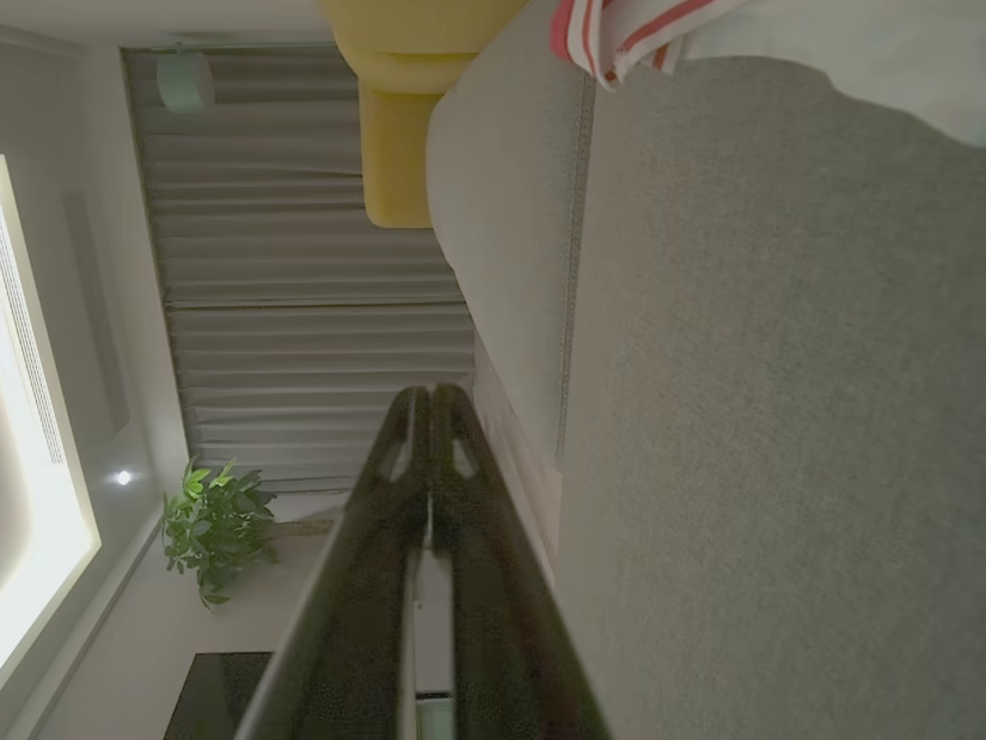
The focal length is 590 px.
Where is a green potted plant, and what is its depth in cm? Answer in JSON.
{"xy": [216, 526], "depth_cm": 338.1}
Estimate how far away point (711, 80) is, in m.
0.220
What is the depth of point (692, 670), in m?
0.238
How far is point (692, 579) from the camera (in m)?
0.237
